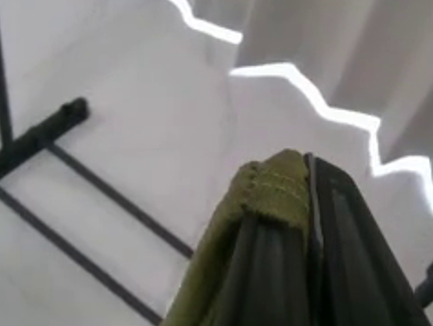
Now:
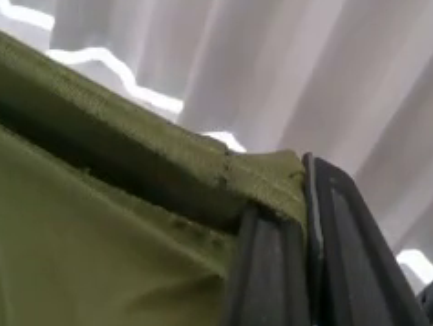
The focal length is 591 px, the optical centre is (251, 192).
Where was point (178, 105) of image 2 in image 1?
[236, 36]
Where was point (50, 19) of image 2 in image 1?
out of view
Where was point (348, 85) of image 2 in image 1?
[417, 4]
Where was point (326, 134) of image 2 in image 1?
[393, 64]
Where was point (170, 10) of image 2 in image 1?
out of view
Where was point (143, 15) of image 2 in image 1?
out of view
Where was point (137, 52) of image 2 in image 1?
out of view
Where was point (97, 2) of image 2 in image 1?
out of view
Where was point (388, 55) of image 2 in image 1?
out of view
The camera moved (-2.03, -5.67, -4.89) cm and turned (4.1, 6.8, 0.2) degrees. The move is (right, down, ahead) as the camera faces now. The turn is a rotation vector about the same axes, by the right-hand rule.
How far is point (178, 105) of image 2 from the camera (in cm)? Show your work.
In image 1: (236, 36)
Lens distortion: small
Without the rotation = (236, 36) rotated by (-4.1, -6.8, -0.2) degrees = (166, 79)
Disparity in y = 79 − 105 = -26 px
Pixels from centre = 79 − 192 = -113 px
Depth = (focal length × move down − pixels from centre × move ahead) / disparity = (591 × (-5.67) − (-113) × (-4.89)) / (-26) = (-3350.97 − 552.57) / (-26) = -3903.54 / (-26) = 150.1 cm
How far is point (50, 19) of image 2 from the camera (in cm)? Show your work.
In image 1: out of view, so can't triangulate
Depth by eye ≈ 154.2 cm
